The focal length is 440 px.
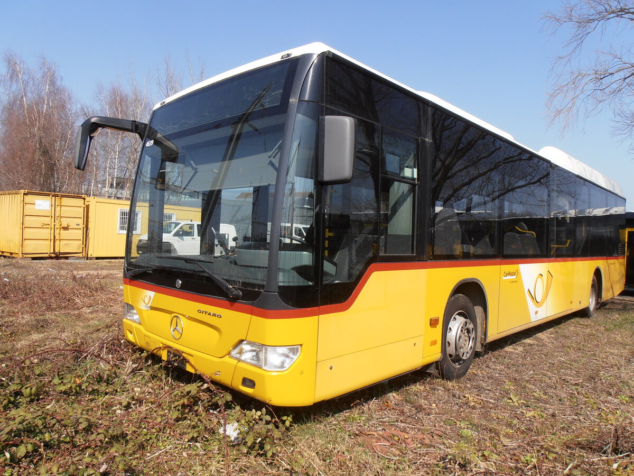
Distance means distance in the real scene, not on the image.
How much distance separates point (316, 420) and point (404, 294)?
1.37m

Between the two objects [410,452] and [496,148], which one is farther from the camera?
[496,148]

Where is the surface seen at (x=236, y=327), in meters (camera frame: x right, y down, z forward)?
(-0.60, 0.67, 3.30)

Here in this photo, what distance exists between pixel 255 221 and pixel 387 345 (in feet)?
5.40

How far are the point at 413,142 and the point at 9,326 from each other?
6101mm

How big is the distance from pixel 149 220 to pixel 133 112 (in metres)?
30.2

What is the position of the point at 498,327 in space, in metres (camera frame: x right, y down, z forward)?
(2.40, 1.18, 5.84)

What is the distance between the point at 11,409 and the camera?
336 cm

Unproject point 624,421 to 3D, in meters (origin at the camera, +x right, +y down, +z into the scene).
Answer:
(2.76, 1.65, 3.97)

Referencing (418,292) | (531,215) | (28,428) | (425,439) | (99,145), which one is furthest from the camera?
(99,145)

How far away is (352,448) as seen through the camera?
326 cm

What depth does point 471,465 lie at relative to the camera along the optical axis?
313cm

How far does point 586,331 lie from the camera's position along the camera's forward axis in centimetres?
830

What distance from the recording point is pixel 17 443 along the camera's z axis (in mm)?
2887

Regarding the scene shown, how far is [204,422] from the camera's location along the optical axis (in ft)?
11.1

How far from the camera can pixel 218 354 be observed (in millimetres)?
3461

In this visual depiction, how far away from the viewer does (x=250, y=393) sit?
321cm

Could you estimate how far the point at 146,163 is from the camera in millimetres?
4504

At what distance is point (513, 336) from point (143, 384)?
6389mm

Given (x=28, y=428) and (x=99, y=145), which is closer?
(x=28, y=428)

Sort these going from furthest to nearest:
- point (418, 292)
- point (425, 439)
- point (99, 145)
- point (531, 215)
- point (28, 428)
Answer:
point (99, 145)
point (531, 215)
point (418, 292)
point (425, 439)
point (28, 428)

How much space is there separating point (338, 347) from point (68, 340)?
3.48 m

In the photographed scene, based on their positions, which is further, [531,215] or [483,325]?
[531,215]
